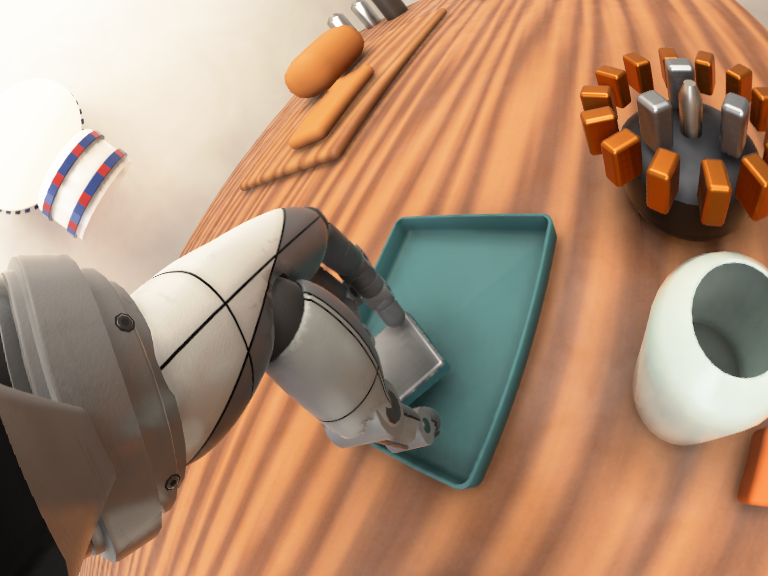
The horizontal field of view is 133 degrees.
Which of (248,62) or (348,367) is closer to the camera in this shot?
(348,367)

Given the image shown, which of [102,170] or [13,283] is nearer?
[13,283]

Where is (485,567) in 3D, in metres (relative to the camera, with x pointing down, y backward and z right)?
(0.157, -0.132, 0.057)

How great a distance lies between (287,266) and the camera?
9.2 cm

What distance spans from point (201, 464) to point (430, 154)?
1.538 ft

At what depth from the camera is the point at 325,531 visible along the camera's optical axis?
19.9cm

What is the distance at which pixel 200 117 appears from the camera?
102.0 cm

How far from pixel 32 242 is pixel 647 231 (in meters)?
1.409

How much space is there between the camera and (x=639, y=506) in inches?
4.10

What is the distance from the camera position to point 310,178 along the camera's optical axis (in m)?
0.522

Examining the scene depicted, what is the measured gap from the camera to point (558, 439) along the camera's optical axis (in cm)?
15.1

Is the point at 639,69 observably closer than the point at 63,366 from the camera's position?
No

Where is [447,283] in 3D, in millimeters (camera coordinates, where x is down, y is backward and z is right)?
(-3, -247, 48)

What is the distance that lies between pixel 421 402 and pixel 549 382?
8.5 cm

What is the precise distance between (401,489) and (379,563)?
57mm

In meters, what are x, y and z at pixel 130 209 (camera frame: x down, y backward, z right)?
(-0.274, -0.892, -0.885)

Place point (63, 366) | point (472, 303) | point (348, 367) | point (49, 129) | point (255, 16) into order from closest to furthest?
point (63, 366) < point (348, 367) < point (472, 303) < point (49, 129) < point (255, 16)

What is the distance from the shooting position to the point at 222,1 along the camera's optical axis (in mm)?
933

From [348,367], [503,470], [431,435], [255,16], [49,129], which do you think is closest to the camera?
[348,367]

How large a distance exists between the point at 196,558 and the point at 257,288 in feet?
1.372

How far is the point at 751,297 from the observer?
0.253 ft

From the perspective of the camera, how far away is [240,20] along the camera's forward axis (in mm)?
1022

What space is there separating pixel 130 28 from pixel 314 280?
4.780 ft
